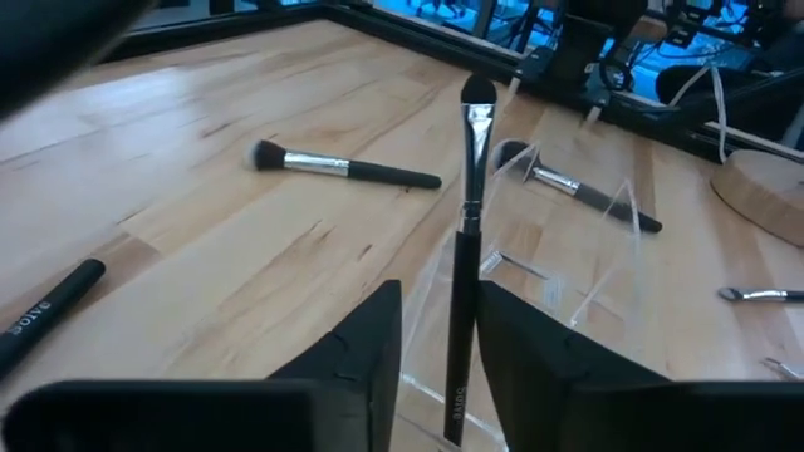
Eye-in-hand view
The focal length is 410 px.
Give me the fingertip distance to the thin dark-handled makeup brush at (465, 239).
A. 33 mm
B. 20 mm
B.

